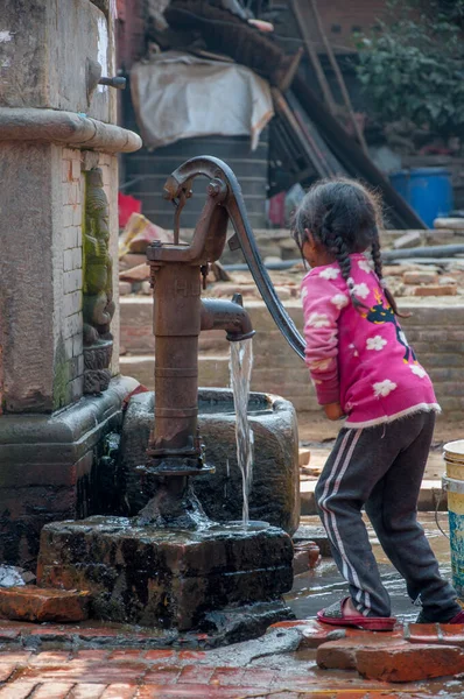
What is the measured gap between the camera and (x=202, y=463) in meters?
8.49

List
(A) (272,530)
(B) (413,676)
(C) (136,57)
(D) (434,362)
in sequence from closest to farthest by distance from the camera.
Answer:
1. (B) (413,676)
2. (A) (272,530)
3. (D) (434,362)
4. (C) (136,57)

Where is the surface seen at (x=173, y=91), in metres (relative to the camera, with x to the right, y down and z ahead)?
(-0.77, -3.38, 29.91)

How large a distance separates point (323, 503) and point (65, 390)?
87.3 inches

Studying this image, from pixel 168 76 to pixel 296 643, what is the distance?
23.0 metres

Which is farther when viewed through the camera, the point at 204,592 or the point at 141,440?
the point at 141,440

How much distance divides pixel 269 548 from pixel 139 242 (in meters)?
16.1

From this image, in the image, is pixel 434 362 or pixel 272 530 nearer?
pixel 272 530

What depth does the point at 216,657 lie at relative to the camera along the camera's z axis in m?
7.22

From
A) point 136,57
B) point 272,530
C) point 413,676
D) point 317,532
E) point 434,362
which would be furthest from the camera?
point 136,57

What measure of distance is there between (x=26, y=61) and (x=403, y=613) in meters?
2.55

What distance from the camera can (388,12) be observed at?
36.0 meters

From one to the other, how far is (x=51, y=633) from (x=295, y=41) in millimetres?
28076

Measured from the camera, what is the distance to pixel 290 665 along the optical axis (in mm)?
6992

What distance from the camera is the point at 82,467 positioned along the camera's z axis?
9008mm

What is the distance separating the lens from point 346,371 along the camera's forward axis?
732cm

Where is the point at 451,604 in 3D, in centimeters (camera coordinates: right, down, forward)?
(72, 84, 748)

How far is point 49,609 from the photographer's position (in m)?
7.77

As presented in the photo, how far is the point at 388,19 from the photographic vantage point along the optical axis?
3631cm

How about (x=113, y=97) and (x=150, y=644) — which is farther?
(x=113, y=97)

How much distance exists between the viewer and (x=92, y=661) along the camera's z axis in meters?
7.02

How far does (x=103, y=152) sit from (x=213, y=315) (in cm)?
252

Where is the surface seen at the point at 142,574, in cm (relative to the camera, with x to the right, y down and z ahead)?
(-30, 77, 776)
